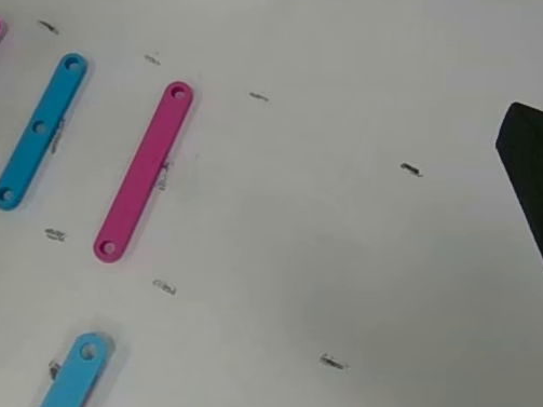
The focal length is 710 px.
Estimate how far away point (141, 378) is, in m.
0.40
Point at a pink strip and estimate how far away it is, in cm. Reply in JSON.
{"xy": [133, 197], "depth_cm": 43.8}
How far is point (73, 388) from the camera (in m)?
0.39
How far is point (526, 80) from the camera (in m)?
0.45
